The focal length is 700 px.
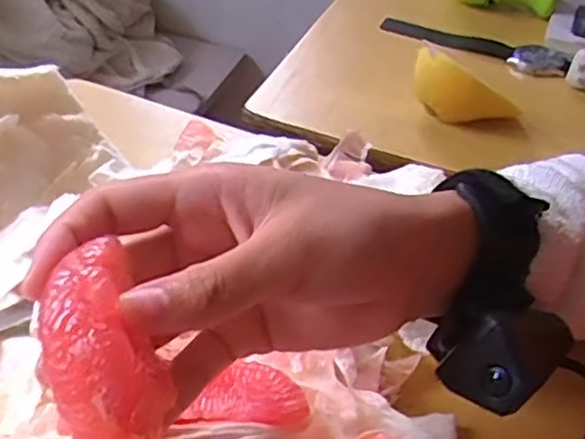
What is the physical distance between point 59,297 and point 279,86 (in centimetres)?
34.1

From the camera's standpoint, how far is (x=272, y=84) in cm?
51.4

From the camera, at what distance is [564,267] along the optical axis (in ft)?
0.927

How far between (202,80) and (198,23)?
0.214 m

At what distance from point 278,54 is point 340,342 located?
1187 millimetres

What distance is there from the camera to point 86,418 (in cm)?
18.9

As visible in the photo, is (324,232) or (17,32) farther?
(17,32)

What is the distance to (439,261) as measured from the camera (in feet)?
0.785

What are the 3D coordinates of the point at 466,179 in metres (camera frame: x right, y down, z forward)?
(0.067, -0.015, 0.265)

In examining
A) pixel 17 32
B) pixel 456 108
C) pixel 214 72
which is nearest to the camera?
pixel 456 108

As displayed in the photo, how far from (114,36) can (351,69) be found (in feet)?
2.173

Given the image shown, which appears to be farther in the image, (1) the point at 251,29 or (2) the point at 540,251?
(1) the point at 251,29

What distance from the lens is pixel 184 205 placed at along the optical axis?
0.232 meters

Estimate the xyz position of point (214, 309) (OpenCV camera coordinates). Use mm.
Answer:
(-23, 27, 206)

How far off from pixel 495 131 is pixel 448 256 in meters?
0.267

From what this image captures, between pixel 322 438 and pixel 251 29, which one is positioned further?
pixel 251 29

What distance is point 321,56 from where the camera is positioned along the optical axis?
0.557 meters

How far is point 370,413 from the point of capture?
0.947 ft

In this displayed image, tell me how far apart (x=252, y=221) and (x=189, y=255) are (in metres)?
0.027

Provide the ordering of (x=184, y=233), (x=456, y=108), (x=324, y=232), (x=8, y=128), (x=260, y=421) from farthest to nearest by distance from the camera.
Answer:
1. (x=456, y=108)
2. (x=8, y=128)
3. (x=260, y=421)
4. (x=184, y=233)
5. (x=324, y=232)

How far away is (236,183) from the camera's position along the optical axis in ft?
0.759

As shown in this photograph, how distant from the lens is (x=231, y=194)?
23.1cm

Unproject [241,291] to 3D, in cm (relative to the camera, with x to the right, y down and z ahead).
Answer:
(-1.5, 2.2, 20.8)
